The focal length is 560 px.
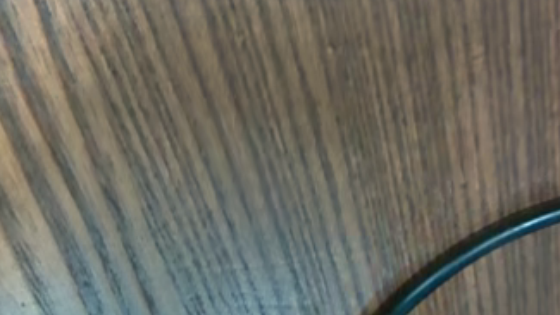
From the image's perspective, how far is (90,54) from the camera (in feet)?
0.248

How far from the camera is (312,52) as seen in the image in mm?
81

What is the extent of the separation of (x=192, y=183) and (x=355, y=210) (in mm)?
27

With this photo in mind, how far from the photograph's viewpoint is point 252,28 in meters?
0.078

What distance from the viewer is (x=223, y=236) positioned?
91 mm

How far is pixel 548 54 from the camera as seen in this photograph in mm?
87

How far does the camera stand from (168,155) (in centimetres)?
8.4

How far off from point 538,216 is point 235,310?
0.168 feet

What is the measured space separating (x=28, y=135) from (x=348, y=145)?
4.8cm

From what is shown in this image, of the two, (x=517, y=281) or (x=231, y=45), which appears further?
(x=517, y=281)

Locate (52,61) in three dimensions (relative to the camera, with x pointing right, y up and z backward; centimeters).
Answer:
(-3.2, 1.4, -7.5)

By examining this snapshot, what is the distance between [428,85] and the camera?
86 mm

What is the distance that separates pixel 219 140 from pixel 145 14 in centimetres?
2.1

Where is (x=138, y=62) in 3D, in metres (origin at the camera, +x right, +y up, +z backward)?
(-0.020, 0.013, -0.077)

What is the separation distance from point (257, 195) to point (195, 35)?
0.027 m

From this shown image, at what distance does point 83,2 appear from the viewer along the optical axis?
73mm

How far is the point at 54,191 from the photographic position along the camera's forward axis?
0.083m

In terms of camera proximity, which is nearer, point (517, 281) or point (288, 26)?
point (288, 26)

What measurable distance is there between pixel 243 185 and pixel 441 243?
0.035 m

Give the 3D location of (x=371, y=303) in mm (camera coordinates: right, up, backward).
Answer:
(15, -26, -101)
